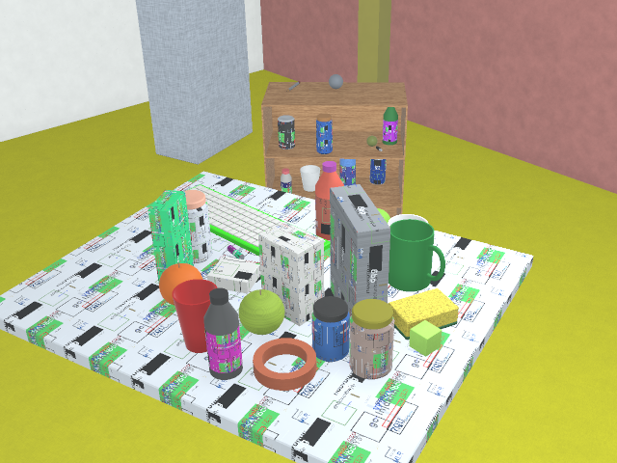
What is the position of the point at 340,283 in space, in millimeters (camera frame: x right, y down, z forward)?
(60, 95, 1340)

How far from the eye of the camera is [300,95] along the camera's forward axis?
9.186ft

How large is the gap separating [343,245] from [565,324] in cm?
156.8

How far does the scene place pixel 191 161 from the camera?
3.807m

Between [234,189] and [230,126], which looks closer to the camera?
[234,189]

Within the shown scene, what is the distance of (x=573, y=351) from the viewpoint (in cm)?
243.8

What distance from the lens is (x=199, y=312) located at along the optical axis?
121.5 cm

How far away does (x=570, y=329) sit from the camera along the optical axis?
254.1 cm

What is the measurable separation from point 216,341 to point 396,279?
0.414 metres

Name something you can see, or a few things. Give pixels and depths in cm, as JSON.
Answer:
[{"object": "sponge", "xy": [423, 311], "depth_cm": 129.9}]

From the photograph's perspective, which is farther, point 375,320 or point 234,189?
point 234,189

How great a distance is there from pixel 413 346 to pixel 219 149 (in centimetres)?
281.3

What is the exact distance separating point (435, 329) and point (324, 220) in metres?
0.416

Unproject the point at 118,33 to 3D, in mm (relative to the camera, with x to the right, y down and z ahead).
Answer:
(-1139, -1185, 4346)

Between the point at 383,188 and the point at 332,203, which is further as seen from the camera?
the point at 383,188

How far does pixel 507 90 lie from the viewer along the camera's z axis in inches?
144.98

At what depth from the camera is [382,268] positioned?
48.33 inches

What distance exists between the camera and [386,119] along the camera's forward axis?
9.359 ft
